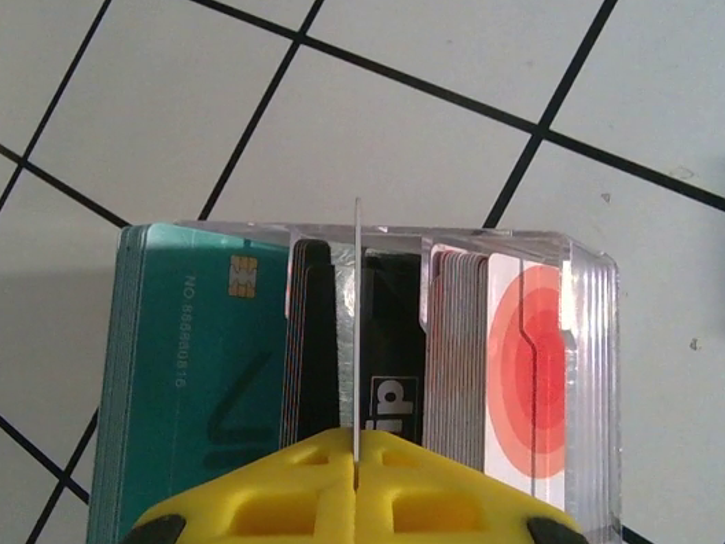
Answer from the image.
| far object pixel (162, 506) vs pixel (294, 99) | Pixel (294, 99). |
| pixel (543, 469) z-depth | 133 mm. |
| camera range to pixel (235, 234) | 141 mm. |
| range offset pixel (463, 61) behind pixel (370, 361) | 54 mm. |
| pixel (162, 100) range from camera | 225 mm. |
